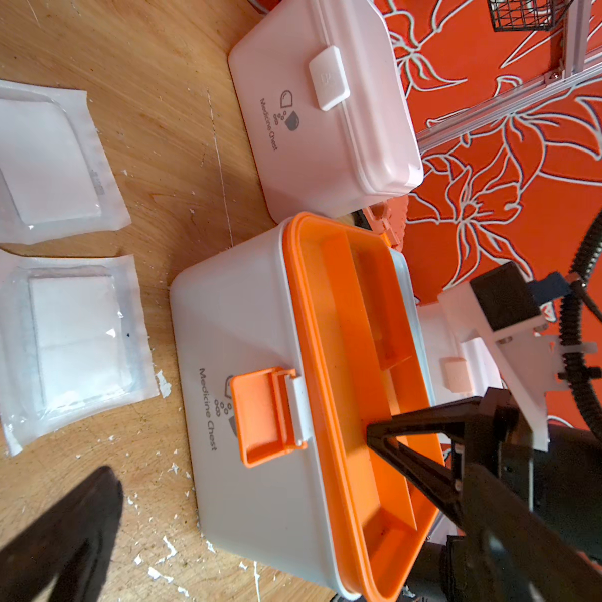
**How far am I from the orange latch located at (258, 390), measured at the fingertips (centimeters)? Number only.**
9.4

